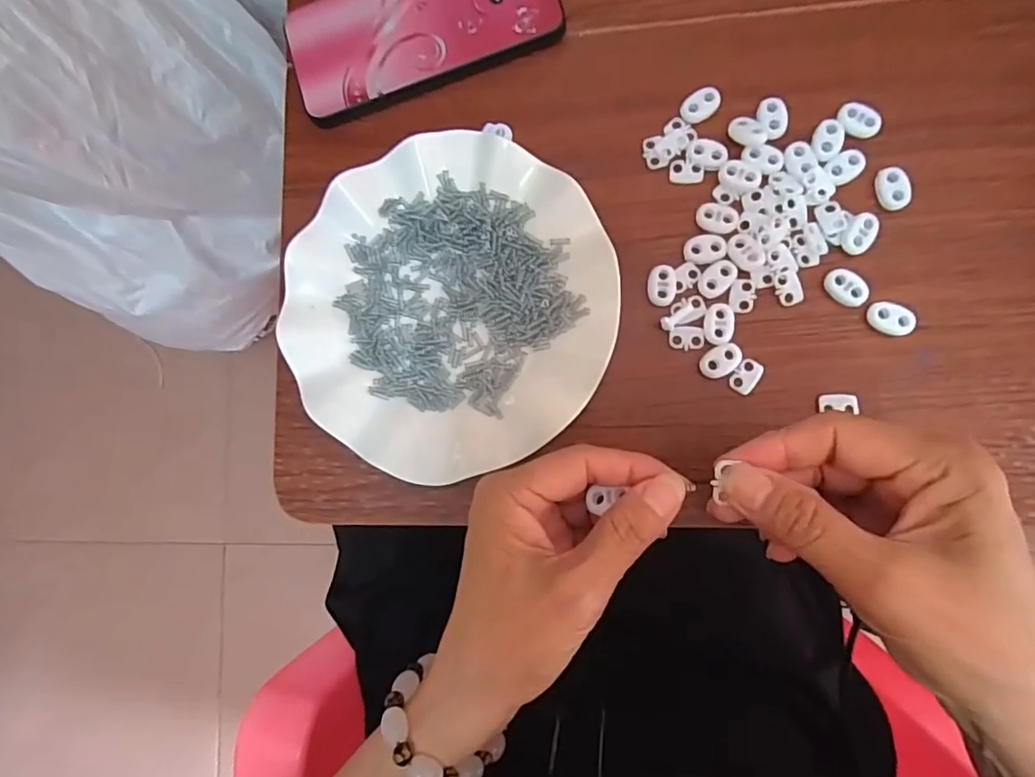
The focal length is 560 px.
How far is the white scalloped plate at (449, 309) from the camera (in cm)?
31.2
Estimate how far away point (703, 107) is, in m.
0.311
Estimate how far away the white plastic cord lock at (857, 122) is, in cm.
30.0
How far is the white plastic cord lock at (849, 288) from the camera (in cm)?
29.5
